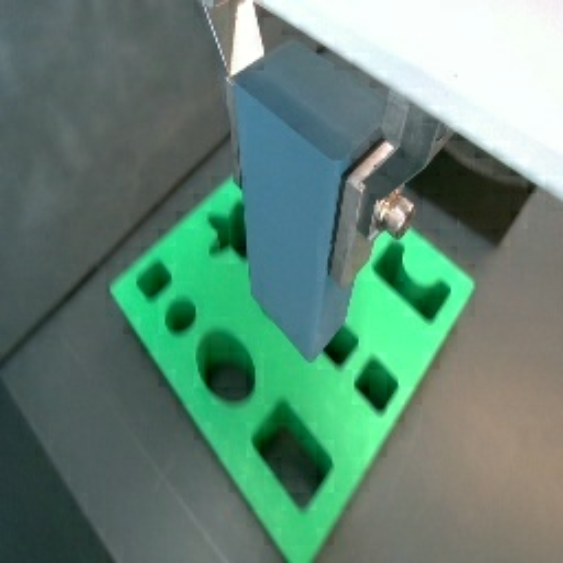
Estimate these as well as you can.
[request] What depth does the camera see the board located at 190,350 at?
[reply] 27.7 cm.
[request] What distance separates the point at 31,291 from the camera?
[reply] 33.5 cm.
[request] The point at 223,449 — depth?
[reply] 24.4 cm.
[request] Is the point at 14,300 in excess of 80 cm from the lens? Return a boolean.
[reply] False
